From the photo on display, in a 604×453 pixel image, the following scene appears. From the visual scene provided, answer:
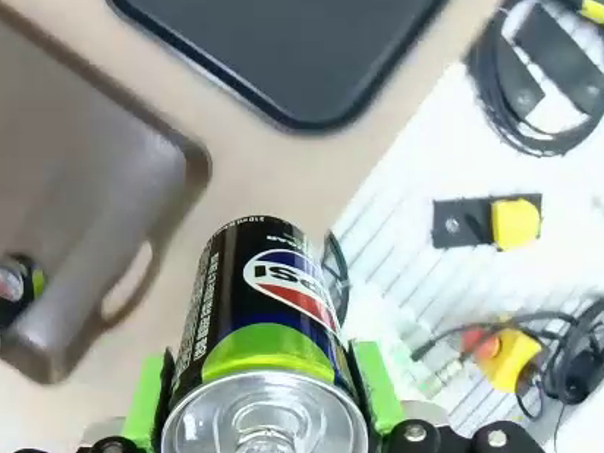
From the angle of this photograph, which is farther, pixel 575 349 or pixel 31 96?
pixel 575 349

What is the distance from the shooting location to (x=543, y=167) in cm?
64.5

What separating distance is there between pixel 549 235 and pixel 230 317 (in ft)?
2.13

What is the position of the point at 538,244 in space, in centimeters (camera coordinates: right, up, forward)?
(32.1, -2.5, 67.3)

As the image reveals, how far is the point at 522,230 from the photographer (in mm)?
620

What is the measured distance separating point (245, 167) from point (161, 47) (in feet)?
0.41

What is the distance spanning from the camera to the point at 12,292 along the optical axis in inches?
14.74

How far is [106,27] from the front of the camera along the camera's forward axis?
1.305 feet

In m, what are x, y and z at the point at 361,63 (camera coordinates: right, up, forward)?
(0.052, 0.137, 0.433)

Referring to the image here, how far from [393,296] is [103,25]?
0.46 metres

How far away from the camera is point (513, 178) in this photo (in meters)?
0.64

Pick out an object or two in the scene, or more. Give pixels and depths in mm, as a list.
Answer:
- can (261, 307): 133 mm

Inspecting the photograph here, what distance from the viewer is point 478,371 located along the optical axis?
683 mm

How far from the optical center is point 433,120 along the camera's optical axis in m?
0.61

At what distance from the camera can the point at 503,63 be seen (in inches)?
23.08

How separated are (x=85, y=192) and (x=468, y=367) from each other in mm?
520

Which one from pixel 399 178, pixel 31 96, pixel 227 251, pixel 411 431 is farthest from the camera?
pixel 399 178

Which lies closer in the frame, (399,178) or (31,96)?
(31,96)
